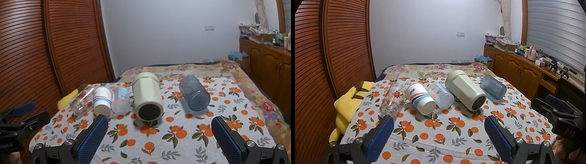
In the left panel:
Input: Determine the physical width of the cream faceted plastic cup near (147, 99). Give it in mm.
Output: About 68mm.
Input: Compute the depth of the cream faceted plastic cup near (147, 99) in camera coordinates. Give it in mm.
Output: About 286mm.
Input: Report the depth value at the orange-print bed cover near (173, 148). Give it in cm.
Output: About 22.4cm.
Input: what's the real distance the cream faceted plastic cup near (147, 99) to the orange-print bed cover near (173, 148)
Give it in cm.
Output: About 12.6cm.
